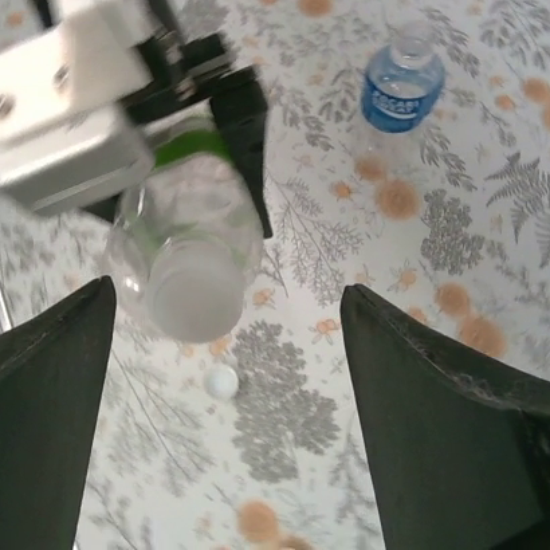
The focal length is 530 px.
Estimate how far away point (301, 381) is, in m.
0.449
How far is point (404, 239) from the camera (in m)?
0.493
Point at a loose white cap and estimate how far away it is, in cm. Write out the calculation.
Location: (223, 381)
Edge pixels: (221, 364), (221, 399)
Span in the image = 399 - 364 = 35 px
True span ≈ 2.9 cm
Distance from the camera = focal length · true span / span in the image = 530 · 2.9 / 35 = 43.9 cm
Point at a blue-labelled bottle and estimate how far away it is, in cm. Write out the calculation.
Location: (401, 93)
Edge pixels: (366, 119), (434, 52)
Span in the image = √((434 - 366)² + (119 - 52)²) = 95 px
True span ≈ 7.6 cm
Distance from the camera = focal length · true span / span in the image = 530 · 7.6 / 95 = 42.4 cm
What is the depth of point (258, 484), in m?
0.420
